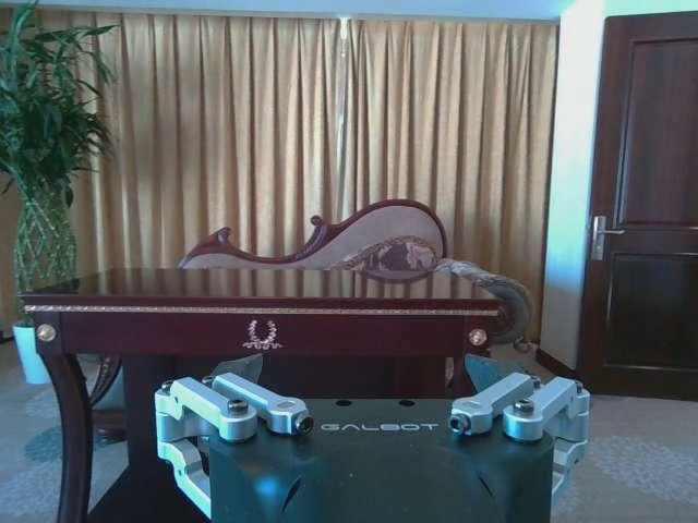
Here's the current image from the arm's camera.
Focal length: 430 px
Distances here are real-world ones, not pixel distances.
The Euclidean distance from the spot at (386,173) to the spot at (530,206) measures 112 cm.
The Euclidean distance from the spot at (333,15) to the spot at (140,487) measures 296 cm.
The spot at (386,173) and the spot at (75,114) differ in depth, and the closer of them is the spot at (75,114).
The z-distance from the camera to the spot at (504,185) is 322 cm.
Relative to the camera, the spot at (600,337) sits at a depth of 236 cm.
